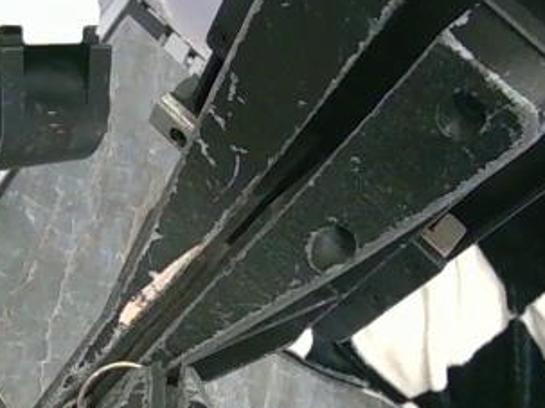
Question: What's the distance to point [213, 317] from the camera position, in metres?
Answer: 0.149 m

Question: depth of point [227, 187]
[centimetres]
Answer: 14.6 cm

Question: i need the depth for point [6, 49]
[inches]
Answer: 13.8 in

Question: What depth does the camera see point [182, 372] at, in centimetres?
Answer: 13.5 cm

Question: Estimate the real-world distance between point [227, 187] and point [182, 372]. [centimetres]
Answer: 3.5 cm

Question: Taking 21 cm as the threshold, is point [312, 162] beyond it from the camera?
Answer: No

